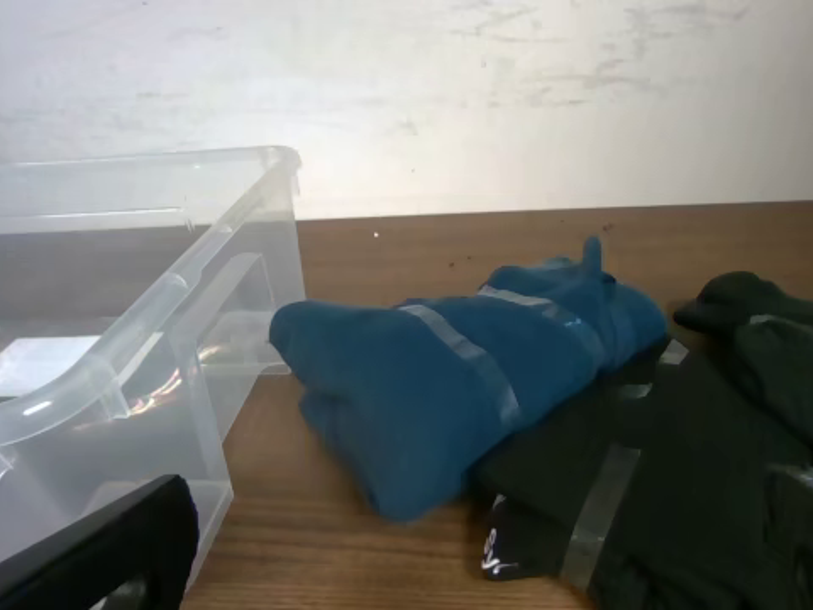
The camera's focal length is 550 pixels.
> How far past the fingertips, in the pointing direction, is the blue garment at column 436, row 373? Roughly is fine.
About 155 millimeters, forward only.
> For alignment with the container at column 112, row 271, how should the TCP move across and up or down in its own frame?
The in-plane displacement from the gripper axis to the container at column 112, row 271 amounts to 258 millimeters to the left and 76 millimeters down.
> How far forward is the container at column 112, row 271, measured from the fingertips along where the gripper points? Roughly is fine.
Still 305 millimeters.
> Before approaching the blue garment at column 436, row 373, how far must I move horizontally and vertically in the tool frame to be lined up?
Go 10 millimeters to the left and 70 millimeters down.
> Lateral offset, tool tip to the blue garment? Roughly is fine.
From here, 10 millimeters to the left.
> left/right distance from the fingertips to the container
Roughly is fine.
Something like 258 millimeters to the left.
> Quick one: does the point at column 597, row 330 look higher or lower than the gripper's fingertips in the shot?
The point at column 597, row 330 is higher in the shot.
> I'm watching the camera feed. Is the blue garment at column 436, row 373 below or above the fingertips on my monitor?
In the shot, the blue garment at column 436, row 373 is above the fingertips.
